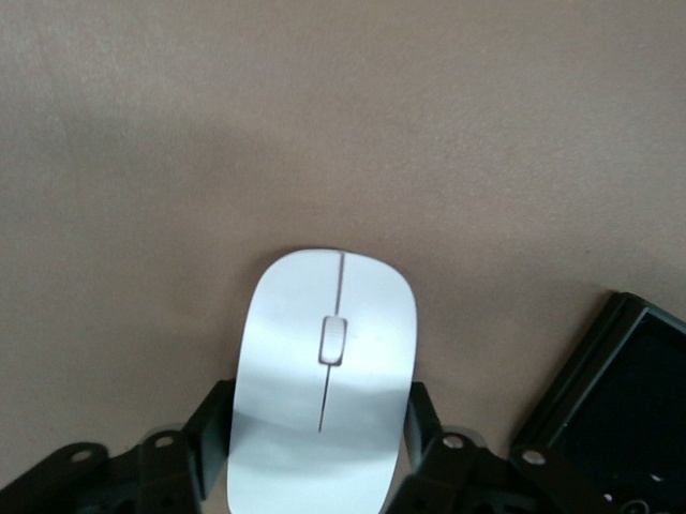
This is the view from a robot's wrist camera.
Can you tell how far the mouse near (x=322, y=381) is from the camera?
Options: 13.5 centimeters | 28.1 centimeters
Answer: 13.5 centimeters
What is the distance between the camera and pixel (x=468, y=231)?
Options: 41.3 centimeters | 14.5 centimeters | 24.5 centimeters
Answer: 14.5 centimeters
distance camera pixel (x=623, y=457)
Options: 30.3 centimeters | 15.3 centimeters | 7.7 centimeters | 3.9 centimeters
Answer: 15.3 centimeters
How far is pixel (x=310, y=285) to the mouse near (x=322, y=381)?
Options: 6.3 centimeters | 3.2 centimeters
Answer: 3.2 centimeters
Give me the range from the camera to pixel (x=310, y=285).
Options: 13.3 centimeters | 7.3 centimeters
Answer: 13.3 centimeters
